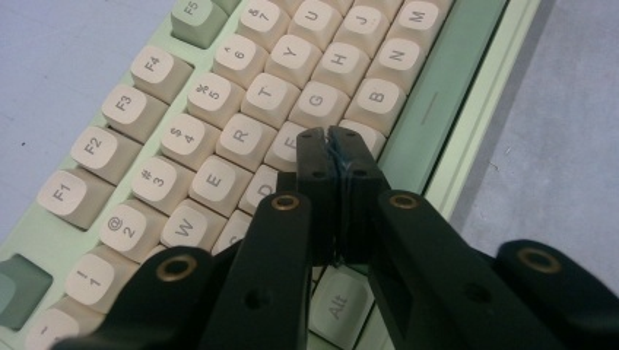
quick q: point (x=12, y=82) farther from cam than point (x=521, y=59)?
yep
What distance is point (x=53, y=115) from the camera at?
approx. 17.4 cm
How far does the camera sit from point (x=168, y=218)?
approx. 11.3 cm
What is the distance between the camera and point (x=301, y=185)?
approx. 8.1 cm
